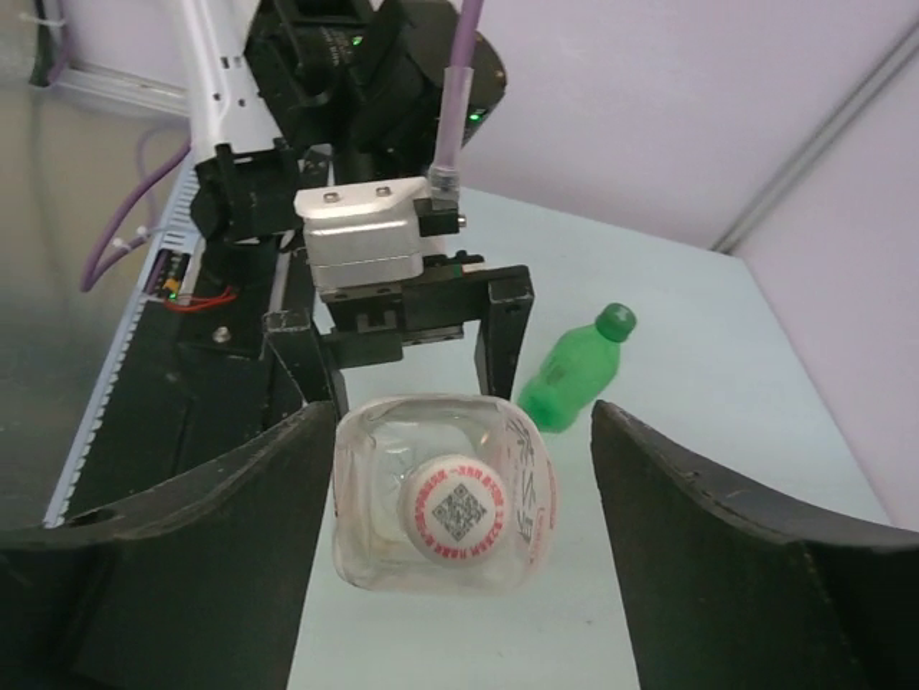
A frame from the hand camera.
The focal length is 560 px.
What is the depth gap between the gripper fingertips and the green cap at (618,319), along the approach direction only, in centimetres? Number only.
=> 23
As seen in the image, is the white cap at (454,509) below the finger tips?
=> yes
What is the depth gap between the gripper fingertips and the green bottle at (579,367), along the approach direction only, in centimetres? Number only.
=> 22
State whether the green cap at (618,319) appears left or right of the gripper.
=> right
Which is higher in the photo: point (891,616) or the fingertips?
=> the fingertips
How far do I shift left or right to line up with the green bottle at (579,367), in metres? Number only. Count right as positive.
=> +0.10
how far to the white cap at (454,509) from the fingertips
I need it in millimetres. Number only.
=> 29
